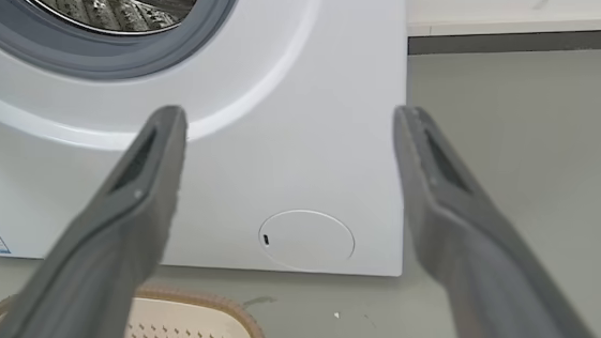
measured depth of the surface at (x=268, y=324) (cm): 68
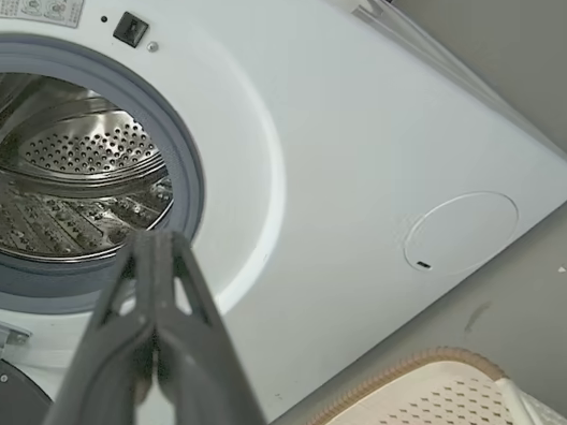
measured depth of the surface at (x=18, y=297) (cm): 57
